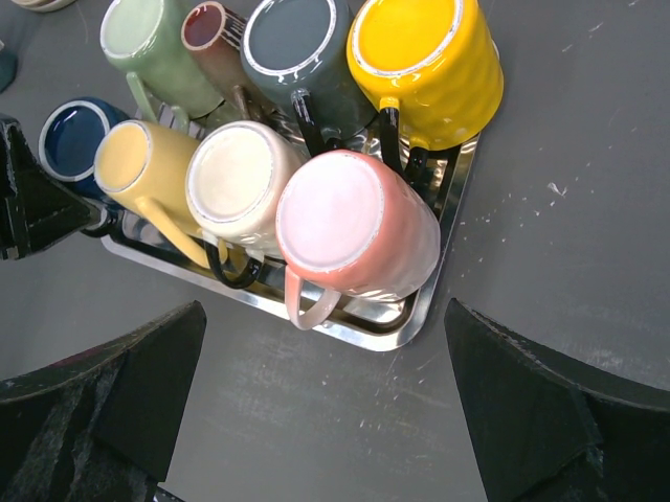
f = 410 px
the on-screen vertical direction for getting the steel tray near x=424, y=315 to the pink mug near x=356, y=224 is up
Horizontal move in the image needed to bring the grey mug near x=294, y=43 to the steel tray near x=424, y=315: right.
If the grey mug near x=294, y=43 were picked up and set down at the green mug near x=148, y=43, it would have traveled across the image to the left.
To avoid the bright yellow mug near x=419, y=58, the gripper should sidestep left.
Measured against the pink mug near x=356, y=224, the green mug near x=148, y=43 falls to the left in the image.
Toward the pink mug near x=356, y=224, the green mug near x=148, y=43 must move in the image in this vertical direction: down.
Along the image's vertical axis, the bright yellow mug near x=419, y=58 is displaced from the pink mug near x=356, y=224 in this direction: up.
